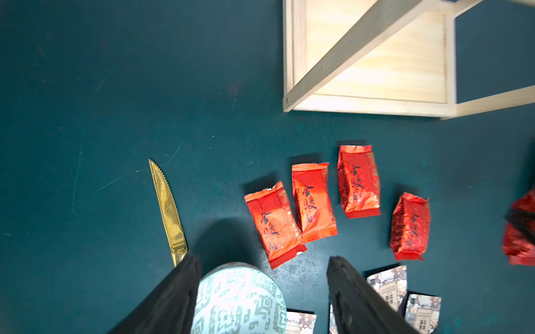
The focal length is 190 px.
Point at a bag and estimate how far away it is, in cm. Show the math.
Position in the image: (359, 183)
Edges: (339, 182), (378, 179)
Size in the image = √((378 − 339)² + (182 − 179)²) = 39 px
Actual size ≈ 5.8 cm
Depth = focal length × actual size ÷ size in the image = 190 × 5.8 ÷ 39 = 28.3 cm
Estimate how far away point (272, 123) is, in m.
0.269
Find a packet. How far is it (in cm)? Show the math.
Position in the image: (316, 221)
Edges: (295, 204), (329, 199)
Size in the image = √((329 − 295)² + (204 − 199)²) = 34 px
Actual size ≈ 4.9 cm
Depth = focal length × actual size ÷ size in the image = 190 × 4.9 ÷ 34 = 27.4 cm
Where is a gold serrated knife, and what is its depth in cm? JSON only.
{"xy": [166, 201], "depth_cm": 23.7}
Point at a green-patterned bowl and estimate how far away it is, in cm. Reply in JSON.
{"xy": [240, 301], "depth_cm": 24.7}
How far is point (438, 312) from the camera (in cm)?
32.9
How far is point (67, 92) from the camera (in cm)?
21.6
